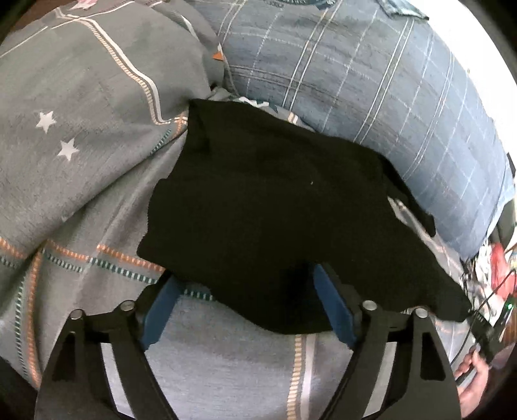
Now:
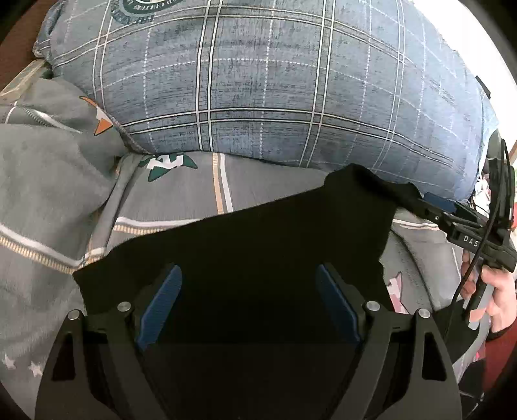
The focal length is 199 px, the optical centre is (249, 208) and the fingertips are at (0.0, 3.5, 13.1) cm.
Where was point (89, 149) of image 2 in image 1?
[207, 63]
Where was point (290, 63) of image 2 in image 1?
[362, 75]
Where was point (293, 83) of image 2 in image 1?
[361, 89]
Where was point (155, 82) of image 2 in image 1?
[270, 47]
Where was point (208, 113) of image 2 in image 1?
[299, 83]
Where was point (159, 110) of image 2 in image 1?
[264, 66]
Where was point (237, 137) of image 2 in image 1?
[311, 109]
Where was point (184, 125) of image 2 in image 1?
[278, 84]
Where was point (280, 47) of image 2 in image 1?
[359, 63]
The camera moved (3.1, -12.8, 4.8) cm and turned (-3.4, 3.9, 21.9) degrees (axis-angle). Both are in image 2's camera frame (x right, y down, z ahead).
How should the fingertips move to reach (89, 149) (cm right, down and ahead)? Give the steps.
In image 1: (207, 63)
Lens distortion: too large to triangulate
Depth ≈ 17.9 cm
Right of the camera ≈ -19.9 cm
Down from the camera ≈ -7.3 cm
From the fingertips = (right, down, depth) − fingertips = (-19.9, -7.3, 17.9) − (0.0, 3.5, 13.1) = (-19.9, -10.8, 4.8) cm
Between the fingers? no
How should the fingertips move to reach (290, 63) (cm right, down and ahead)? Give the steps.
In image 1: (362, 75)
Lens distortion: too large to triangulate
Depth ≈ 21.1 cm
Right of the camera ≈ 5.4 cm
Down from the camera ≈ -19.6 cm
From the fingertips = (right, down, depth) − fingertips = (5.4, -19.6, 21.1) − (0.0, 3.5, 13.1) = (5.4, -23.1, 8.0) cm
Between the fingers? no
